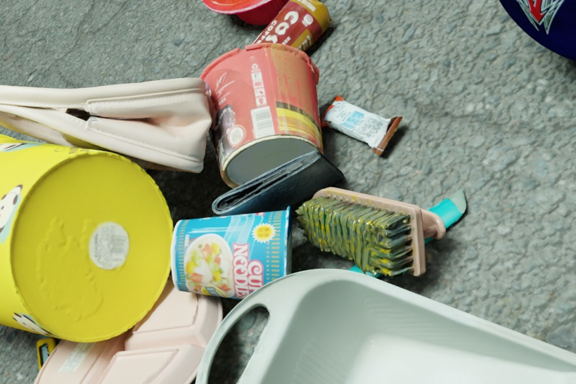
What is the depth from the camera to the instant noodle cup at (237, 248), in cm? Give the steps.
Edges: (170, 254), (290, 254)
Real size across the view ≈ 11.5 cm
Apparent size = 290 - 170 = 120 px
Focal length ≈ 650 px
Depth = focal length * real size / apparent size = 650 * 11.5 / 120 = 62.3 cm
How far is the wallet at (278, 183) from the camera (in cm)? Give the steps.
Edges: (216, 215), (328, 159)
Real size across the view ≈ 12.7 cm
Apparent size = sqrt((328 - 216)^2 + (215 - 159)^2) = 125 px
Depth = focal length * real size / apparent size = 650 * 12.7 / 125 = 66.0 cm
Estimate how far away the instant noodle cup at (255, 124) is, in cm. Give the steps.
Edges: (253, 43), (278, 166)
Real size across the view ≈ 13.4 cm
Apparent size = sqrt((278 - 253)^2 + (166 - 43)^2) = 126 px
Depth = focal length * real size / apparent size = 650 * 13.4 / 126 = 69.1 cm
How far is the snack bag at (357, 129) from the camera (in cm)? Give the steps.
Edges: (329, 104), (391, 138)
Real size across the view ≈ 7.6 cm
Apparent size = sqrt((391 - 329)^2 + (138 - 104)^2) = 71 px
Depth = focal length * real size / apparent size = 650 * 7.6 / 71 = 69.6 cm
